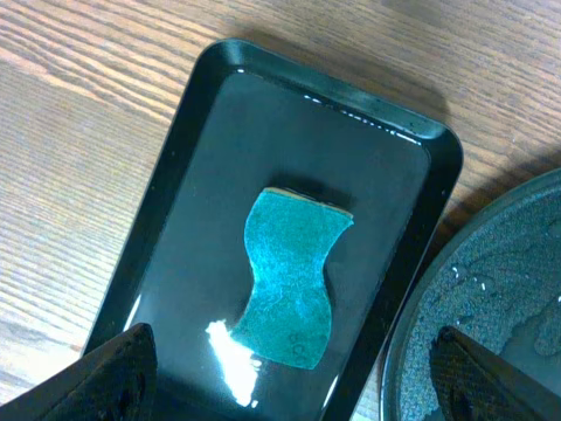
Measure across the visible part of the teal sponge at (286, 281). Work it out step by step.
Physical span ≈ 11.8 cm
Endpoints: (271, 360), (304, 197)
Span in pixels = √((304 - 271)² + (360 - 197)²) = 166 px
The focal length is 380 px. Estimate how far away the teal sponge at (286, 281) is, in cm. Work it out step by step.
Depth = focal length × physical span / span in pixels = 380 × 11.8 / 166 = 27.0 cm
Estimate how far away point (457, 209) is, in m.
0.291
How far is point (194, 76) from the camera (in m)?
0.253
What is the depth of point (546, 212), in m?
0.284
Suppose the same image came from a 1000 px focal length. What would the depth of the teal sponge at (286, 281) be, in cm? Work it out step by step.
Depth = focal length × physical span / span in pixels = 1000 × 11.8 / 166 = 71.1 cm
